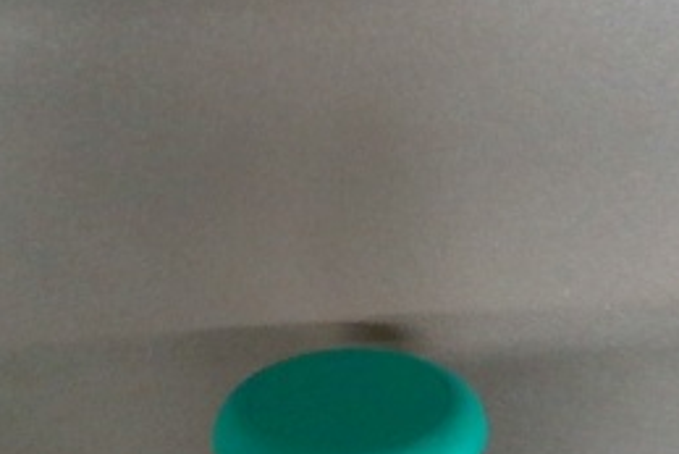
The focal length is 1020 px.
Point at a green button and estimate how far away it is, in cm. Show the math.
Pixel: (336, 429)
Endpoints: (216, 429), (486, 429)
Apparent size = 486 − 216 = 270 px
Real size ≈ 3.7 cm
Depth = focal length × real size ÷ apparent size = 1020 × 3.7 ÷ 270 = 14.0 cm
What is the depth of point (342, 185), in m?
0.156
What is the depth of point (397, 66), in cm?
15.1
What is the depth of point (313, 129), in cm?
15.3
